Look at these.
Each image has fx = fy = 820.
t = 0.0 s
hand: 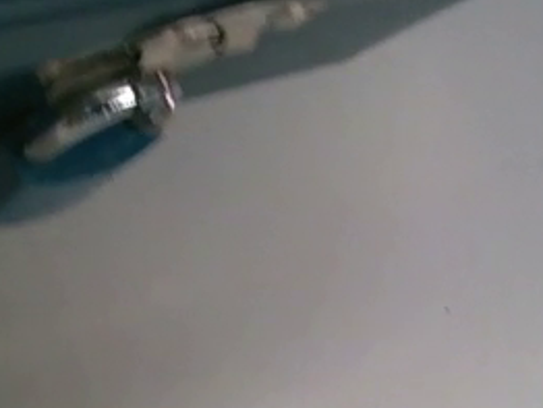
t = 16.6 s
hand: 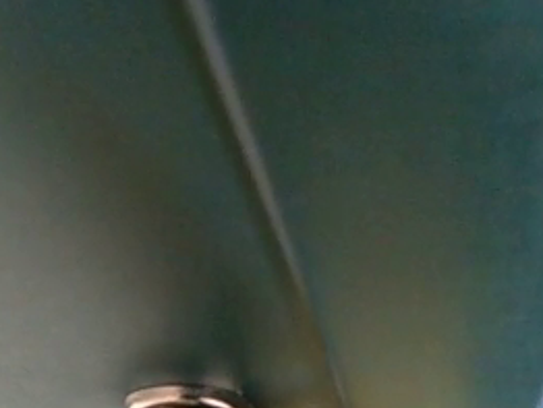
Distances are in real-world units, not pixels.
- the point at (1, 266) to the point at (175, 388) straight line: 26 mm
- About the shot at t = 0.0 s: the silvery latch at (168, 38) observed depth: 78 mm
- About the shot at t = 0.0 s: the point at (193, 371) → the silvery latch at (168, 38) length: 82 mm
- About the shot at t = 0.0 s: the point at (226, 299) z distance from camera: 152 mm
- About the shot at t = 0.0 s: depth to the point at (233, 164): 158 mm
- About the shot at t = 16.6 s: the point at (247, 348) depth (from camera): 70 mm
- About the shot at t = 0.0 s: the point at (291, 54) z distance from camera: 142 mm
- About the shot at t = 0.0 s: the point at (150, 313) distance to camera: 143 mm
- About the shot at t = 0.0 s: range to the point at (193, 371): 145 mm
